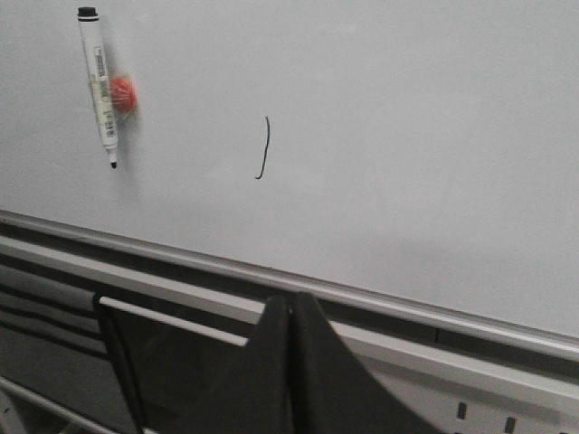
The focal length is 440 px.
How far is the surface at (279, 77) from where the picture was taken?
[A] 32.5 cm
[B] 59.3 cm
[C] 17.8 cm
[A] 32.5 cm
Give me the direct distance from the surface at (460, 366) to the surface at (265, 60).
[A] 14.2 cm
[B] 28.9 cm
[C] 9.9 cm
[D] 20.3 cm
[B] 28.9 cm
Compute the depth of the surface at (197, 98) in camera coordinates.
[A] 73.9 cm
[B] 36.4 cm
[B] 36.4 cm
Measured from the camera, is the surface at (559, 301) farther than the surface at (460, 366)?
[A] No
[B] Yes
[A] No
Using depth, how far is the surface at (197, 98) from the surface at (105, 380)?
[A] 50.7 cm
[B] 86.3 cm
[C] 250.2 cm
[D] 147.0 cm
[A] 50.7 cm
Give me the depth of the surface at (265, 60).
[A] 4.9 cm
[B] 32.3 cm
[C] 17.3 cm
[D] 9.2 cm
[B] 32.3 cm
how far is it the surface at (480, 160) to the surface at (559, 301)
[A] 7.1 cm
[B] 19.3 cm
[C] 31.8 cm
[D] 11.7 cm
[D] 11.7 cm
